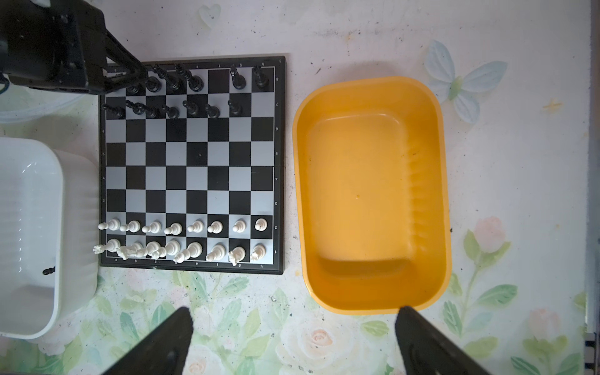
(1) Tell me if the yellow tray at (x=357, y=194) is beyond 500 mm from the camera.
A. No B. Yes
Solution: A. No
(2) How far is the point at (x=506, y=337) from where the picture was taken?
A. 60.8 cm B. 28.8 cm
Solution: B. 28.8 cm
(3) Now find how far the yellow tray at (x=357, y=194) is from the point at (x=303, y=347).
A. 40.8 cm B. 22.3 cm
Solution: B. 22.3 cm
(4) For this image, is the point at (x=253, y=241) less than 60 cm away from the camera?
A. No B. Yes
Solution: B. Yes
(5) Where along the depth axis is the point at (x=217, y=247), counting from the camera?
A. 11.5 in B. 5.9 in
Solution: A. 11.5 in
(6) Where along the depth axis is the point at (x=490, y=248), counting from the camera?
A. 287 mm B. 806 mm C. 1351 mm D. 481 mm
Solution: A. 287 mm
